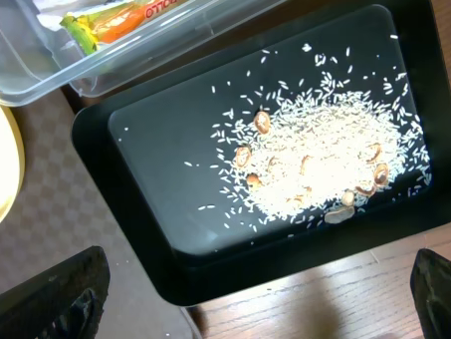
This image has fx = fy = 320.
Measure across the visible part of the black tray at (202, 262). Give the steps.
True span ≈ 27.3 cm
Edges: (120, 223), (448, 89)
Span in pixels = √((448 − 120)² + (223 − 89)²) = 354 px
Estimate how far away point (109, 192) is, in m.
0.260
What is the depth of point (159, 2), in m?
0.230
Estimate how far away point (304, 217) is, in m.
0.296
